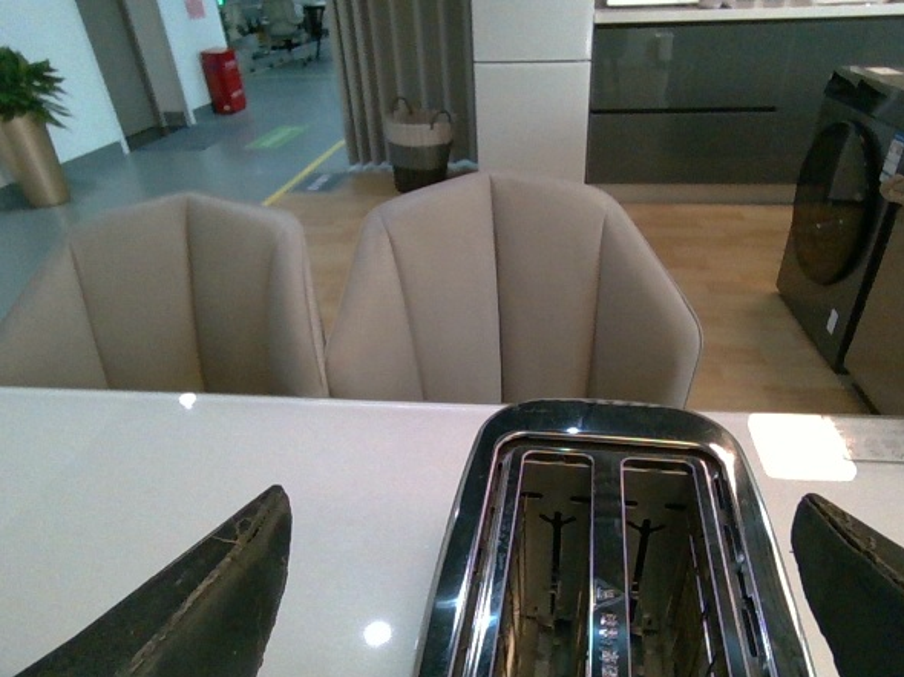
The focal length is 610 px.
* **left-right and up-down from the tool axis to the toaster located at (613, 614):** 43 millimetres right / 143 millimetres down
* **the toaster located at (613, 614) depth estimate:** 252 millimetres
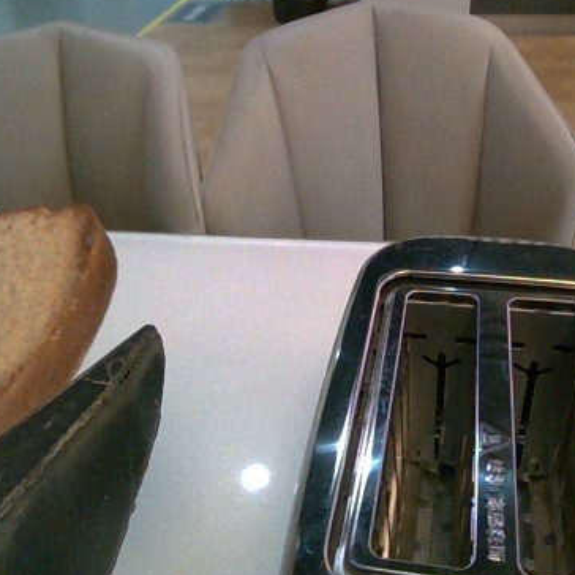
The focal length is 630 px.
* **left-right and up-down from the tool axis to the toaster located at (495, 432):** 44 millimetres right / 142 millimetres down
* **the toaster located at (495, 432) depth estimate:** 262 millimetres
